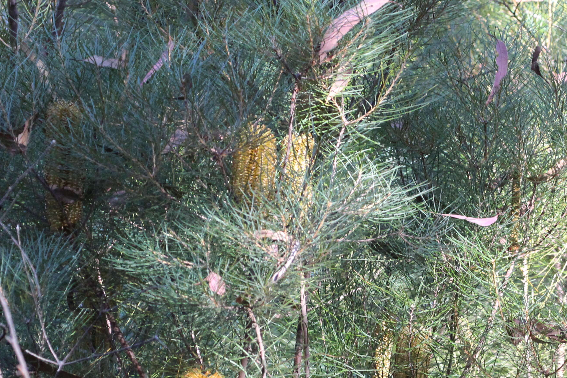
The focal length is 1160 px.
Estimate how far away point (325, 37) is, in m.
1.05
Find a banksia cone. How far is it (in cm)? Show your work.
Position in the image: (62, 168)
Edges: (61, 99), (63, 231)
Size in pixels = sqrt((63 - 61)^2 + (231 - 99)^2) = 132 px
True size: about 13.6 cm
Distance = focal length * true size / size in pixels = 1160 * 13.6 / 132 = 119.5 cm
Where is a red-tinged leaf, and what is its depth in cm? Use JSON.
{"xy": [348, 23], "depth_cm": 105.6}
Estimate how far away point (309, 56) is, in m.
1.07
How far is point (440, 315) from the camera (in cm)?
137.4
